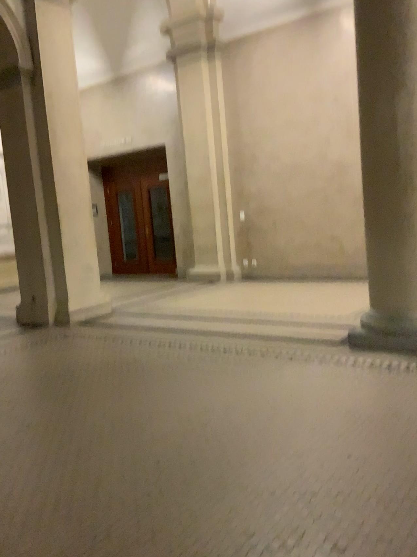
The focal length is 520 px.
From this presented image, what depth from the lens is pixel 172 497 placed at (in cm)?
218

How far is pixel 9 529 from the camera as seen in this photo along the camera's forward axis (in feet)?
6.71

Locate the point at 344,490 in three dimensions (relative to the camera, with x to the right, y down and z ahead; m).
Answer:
(0.54, 0.85, 2.15)

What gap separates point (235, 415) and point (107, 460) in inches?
30.9

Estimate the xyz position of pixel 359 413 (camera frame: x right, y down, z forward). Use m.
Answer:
(0.82, 0.74, 2.91)

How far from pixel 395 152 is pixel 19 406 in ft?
10.9

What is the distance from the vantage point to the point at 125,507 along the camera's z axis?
7.00 ft

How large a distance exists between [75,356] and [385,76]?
3444mm

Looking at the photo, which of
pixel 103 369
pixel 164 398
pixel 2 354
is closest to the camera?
pixel 164 398

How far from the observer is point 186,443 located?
2.69 m

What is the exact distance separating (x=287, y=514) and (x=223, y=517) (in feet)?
0.79

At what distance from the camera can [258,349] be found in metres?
4.47

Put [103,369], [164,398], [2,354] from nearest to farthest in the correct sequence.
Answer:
1. [164,398]
2. [103,369]
3. [2,354]

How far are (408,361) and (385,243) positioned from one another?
0.96 metres

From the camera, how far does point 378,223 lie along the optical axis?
165 inches

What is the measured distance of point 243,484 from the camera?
225 cm

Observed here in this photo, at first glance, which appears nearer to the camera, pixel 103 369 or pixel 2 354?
pixel 103 369

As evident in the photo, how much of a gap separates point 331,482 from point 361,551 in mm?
453

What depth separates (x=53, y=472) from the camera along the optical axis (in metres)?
2.48

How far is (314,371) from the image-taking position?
3.75 metres

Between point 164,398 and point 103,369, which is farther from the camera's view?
point 103,369

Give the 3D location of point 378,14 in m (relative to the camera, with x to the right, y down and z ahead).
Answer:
(1.30, -2.01, 3.98)
